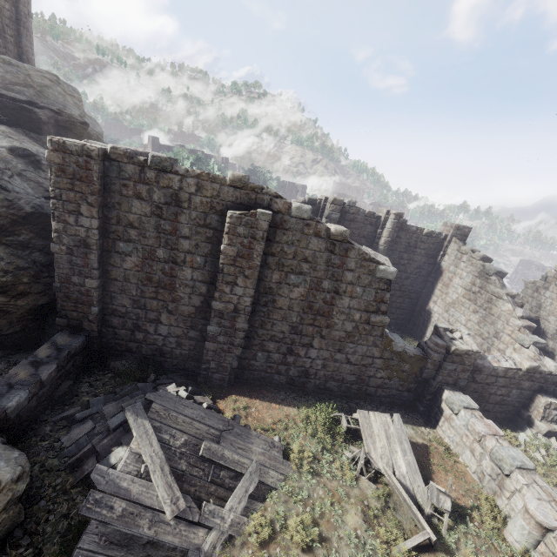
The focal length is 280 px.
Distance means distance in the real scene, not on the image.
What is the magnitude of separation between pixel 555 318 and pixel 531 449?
369 inches

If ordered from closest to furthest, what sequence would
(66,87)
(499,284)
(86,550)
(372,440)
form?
(86,550) → (372,440) → (499,284) → (66,87)

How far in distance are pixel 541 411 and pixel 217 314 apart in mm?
14459

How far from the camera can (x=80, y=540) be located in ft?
16.3

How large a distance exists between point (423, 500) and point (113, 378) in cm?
1044

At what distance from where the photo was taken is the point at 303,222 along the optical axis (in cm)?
912

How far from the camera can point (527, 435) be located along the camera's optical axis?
1203cm

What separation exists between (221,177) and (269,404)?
8.11m

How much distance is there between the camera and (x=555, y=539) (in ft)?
22.1

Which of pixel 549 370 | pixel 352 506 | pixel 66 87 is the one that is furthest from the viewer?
pixel 66 87

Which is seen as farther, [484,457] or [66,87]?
[66,87]

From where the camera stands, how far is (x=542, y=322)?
679 inches

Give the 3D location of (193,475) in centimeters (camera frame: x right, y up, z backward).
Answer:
(-199, -462, -652)

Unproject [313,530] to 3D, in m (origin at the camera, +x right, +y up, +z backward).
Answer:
(0.83, -5.95, -6.58)

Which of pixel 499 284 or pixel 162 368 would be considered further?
pixel 499 284

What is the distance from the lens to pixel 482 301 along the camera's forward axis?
15.9 m

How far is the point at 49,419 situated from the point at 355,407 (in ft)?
33.0

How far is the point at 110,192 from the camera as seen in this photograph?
8398 millimetres

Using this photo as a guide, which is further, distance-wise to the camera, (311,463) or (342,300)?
(342,300)

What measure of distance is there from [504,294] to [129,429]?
17.8 m

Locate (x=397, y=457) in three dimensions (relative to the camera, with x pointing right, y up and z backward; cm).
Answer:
(371, -559, -870)

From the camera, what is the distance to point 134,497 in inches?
222

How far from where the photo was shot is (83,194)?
8.05 metres
